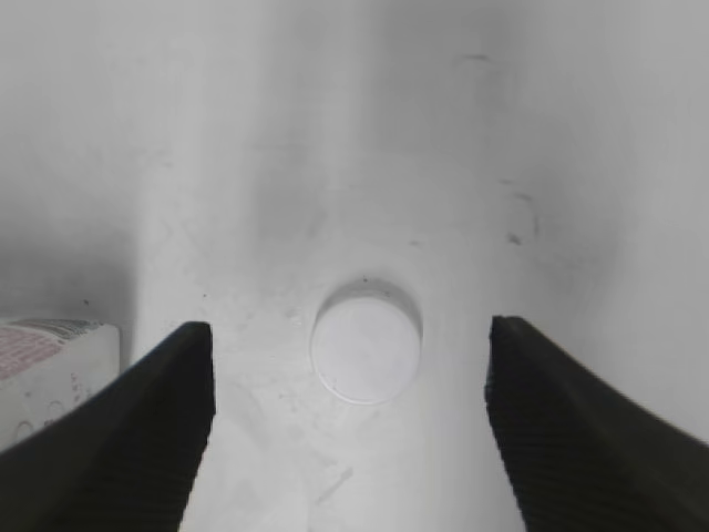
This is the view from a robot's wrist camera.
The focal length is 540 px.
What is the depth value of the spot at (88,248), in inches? Around 8 in.
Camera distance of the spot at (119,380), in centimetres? Estimated at 9 cm.
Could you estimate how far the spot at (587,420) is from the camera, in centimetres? The depth is 8 cm.
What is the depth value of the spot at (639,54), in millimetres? Somewhere near 178 mm.
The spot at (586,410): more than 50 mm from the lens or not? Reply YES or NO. YES
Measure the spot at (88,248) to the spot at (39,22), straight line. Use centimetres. Around 8 cm.
